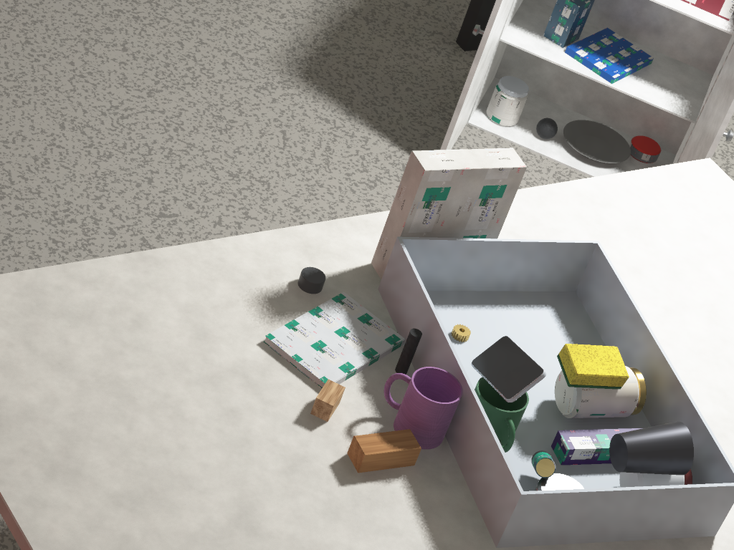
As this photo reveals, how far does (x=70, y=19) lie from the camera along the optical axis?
15.995 ft

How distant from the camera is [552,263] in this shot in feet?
11.21

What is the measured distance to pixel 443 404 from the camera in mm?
2985

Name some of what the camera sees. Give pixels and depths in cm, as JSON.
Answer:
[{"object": "battery", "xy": [543, 464], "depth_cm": 300.2}, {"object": "sponge", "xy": [593, 367], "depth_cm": 313.1}]

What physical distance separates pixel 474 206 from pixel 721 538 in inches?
27.84

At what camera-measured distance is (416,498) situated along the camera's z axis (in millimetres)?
2953

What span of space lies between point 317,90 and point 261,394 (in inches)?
79.53

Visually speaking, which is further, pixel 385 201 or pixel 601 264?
pixel 385 201

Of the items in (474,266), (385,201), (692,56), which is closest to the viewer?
(474,266)

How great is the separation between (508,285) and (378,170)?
4.481 ft

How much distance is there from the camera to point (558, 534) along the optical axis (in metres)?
2.94

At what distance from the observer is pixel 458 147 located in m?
4.92

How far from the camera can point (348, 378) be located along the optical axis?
312.7cm

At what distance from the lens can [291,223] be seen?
4468 millimetres

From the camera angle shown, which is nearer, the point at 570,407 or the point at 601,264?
the point at 570,407

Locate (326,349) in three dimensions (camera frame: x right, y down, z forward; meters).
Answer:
(-0.067, 0.124, 3.146)

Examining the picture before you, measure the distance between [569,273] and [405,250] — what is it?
370 mm

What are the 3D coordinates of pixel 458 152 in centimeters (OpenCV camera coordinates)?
(15.7, -21.1, 327.0)
